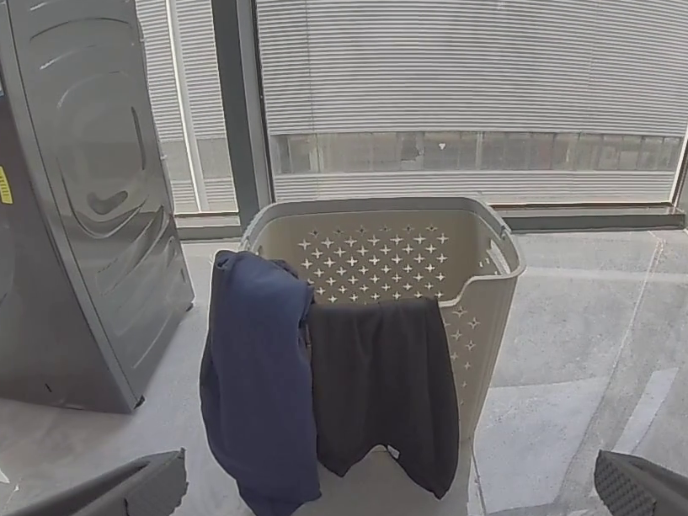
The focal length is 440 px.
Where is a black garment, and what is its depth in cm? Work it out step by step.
Position in the image: (381, 360)
Opposite edges: (313, 404), (456, 396)
Apparent span = sqrt((456 - 313)^2 + (404 - 396)^2) = 143 px
Physical span ≈ 18.3 cm
Depth = focal length * physical span / apparent span = 440 * 18.3 / 143 = 56.3 cm
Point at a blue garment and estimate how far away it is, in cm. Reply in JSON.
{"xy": [257, 352], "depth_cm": 49.5}
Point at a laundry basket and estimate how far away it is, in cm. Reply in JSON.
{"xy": [370, 248], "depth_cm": 76.8}
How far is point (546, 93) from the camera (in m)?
1.260
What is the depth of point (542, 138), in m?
1.333
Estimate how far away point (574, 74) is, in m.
1.231
